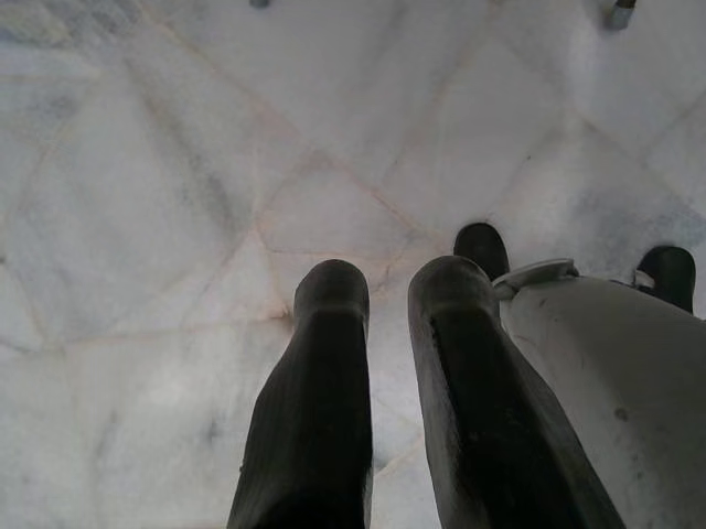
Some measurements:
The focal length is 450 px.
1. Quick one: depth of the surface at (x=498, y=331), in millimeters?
It's roughly 73 millimeters from the lens.
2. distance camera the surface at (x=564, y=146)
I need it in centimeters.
Approximately 56.0 centimeters.
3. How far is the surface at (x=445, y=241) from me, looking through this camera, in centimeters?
About 58.5 centimeters.
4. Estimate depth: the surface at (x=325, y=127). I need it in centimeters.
Maybe 58.3 centimeters.
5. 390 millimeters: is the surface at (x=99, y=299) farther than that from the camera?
Yes.
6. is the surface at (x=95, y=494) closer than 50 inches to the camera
Yes.
